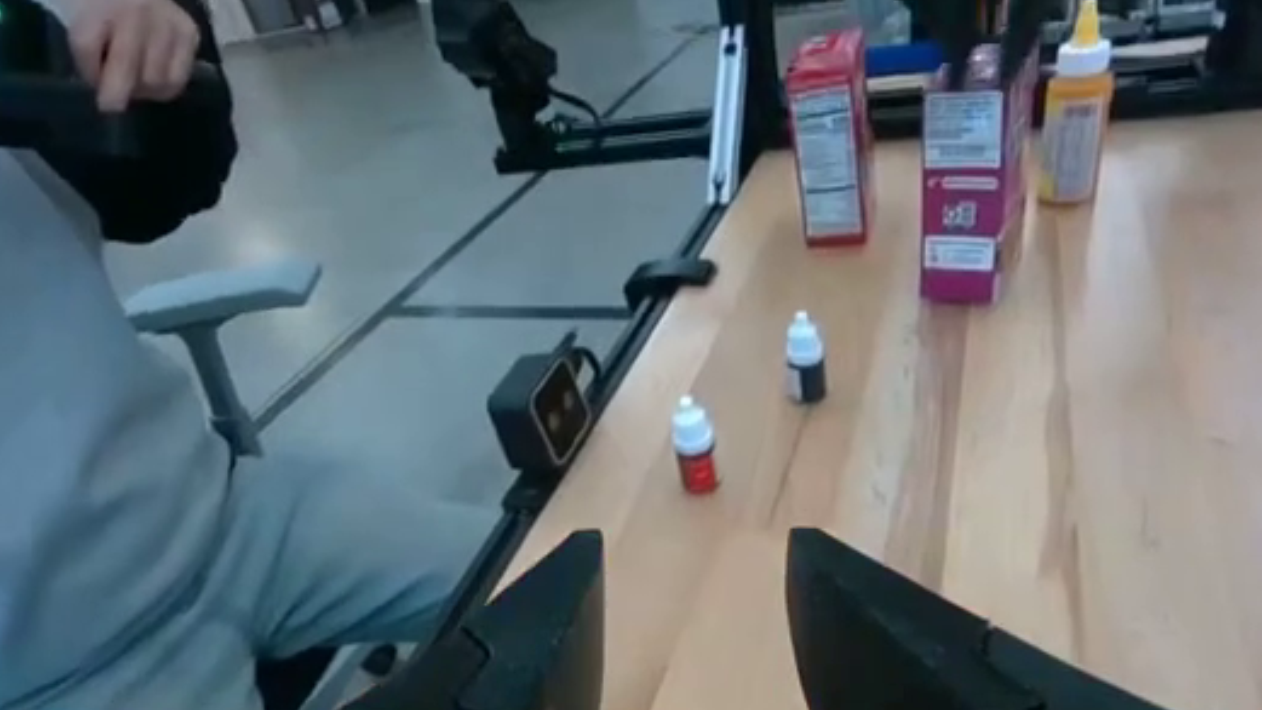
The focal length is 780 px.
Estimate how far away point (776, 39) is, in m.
0.655
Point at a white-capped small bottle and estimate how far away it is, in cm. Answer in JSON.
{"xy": [802, 340], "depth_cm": 39.0}
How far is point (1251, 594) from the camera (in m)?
0.269
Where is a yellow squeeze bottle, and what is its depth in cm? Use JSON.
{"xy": [1079, 93], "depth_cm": 46.9}
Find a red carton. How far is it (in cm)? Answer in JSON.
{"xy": [824, 78], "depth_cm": 47.0}
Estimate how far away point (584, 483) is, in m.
0.398
